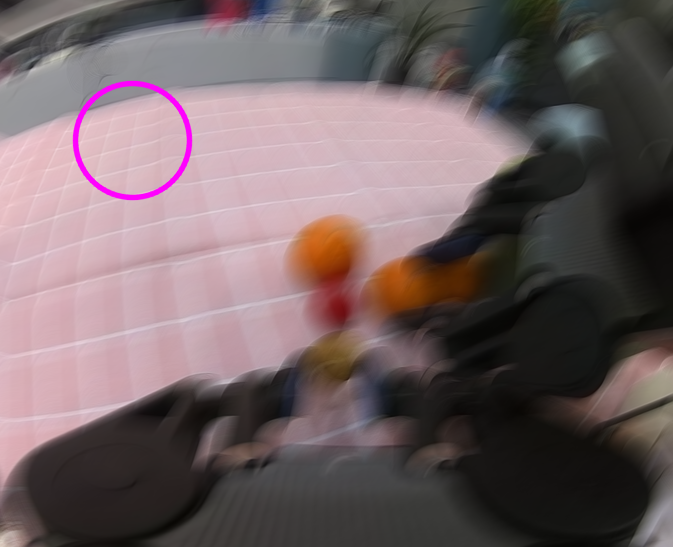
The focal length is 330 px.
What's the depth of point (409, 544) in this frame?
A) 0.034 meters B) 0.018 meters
A
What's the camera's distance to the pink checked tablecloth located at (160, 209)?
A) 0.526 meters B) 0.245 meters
B
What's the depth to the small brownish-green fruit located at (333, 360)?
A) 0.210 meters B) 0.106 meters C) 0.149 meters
C
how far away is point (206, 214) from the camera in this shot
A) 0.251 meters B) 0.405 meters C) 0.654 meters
A
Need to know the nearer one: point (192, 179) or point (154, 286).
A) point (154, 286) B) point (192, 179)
A
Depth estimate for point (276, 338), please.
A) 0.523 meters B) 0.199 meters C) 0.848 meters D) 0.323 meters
B
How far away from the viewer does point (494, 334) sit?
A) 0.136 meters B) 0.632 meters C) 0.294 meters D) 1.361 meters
A
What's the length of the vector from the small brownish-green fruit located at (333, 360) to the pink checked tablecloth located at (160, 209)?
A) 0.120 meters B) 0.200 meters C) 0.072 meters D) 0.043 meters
B
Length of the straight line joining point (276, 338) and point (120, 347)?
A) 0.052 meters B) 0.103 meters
B
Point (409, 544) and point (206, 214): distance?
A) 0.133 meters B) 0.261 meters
B
